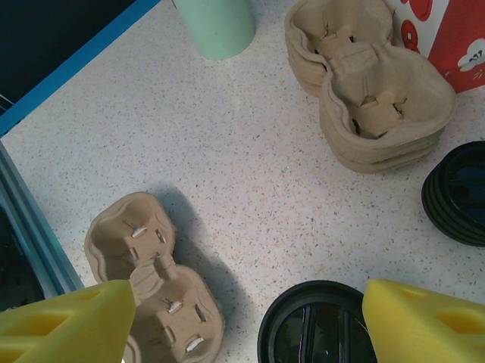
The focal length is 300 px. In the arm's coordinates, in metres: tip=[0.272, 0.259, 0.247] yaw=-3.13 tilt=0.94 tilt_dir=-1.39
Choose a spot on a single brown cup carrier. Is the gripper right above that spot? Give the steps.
Single brown cup carrier: pixel (155, 291)
Where the gripper would land: (288, 312)
Error right in the image ~ -0.145 m
Error up in the image ~ 0.027 m
Image right, in the arm's axes = (cos(yaw), sin(yaw)) = (cos(-3.13), sin(-3.13)) = (-1.000, -0.012)
Image up, in the arm's axes = (-sin(yaw), cos(yaw)) = (0.012, -1.000)
Move = error right * image right + error up * image up = -0.145 * (-1.000, -0.012) + 0.027 * (0.012, -1.000) = (0.145, -0.025) m
Goal = tip + move = (0.272, 0.259) + (0.145, -0.025) = (0.417, 0.234) m
Distance to move = sqrt(0.145**2 + (-0.025)**2) = 0.147 m
Lined up (within 0.02 m)? 0.147 >= 0.02, so no
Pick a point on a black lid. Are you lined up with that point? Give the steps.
Black lid: pixel (318, 326)
Where the gripper would land: (288, 312)
Error right in the image ~ 0.018 m
Error up in the image ~ -0.008 m
Image right, in the arm's axes = (cos(yaw), sin(yaw)) = (cos(-3.13), sin(-3.13)) = (-1.000, -0.012)
Image up, in the arm's axes = (-sin(yaw), cos(yaw)) = (0.012, -1.000)
Move = error right * image right + error up * image up = 0.018 * (-1.000, -0.012) + (-0.008) * (0.012, -1.000) = (-0.018, 0.008) m
Goal = tip + move = (0.272, 0.259) + (-0.018, 0.008) = (0.254, 0.267) m
Distance to move = sqrt((-0.018)**2 + 0.008**2) = 0.01970 m
Lined up (within 0.02 m)? 0.01970 < 0.02, so yes
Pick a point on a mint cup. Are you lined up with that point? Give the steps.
Mint cup: pixel (216, 26)
Where the gripper would land: (288, 312)
Error right in the image ~ -0.083 m
Error up in the image ~ 0.386 m
Image right, in the arm's axes = (cos(yaw), sin(yaw)) = (cos(-3.13), sin(-3.13)) = (-1.000, -0.012)
Image up, in the arm's axes = (-sin(yaw), cos(yaw)) = (0.012, -1.000)
Move = error right * image right + error up * image up = -0.083 * (-1.000, -0.012) + 0.386 * (0.012, -1.000) = (0.088, -0.385) m
Goal = tip + move = (0.272, 0.259) + (0.088, -0.385) = (0.360, -0.126) m
Distance to move = sqrt(0.088**2 + (-0.385)**2) = 0.395 m
Lined up (within 0.02 m)? 0.395 >= 0.02, so no
